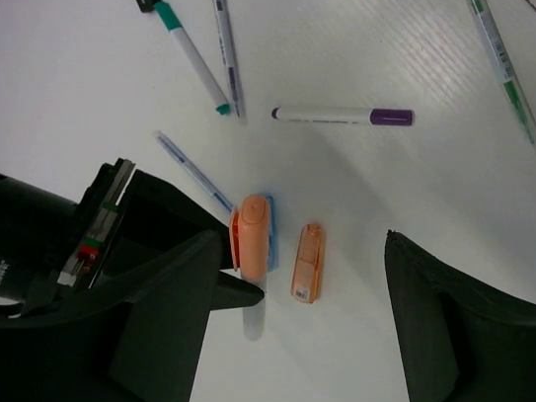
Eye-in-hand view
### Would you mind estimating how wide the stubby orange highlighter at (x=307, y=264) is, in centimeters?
I'd put it at 2.7cm.

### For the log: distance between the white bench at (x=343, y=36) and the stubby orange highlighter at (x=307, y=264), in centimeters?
Somewhere around 20.5cm.

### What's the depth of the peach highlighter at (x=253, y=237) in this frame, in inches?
The peach highlighter at (x=253, y=237) sits about 7.2in away.

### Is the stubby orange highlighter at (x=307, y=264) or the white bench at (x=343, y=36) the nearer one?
Looks like the white bench.

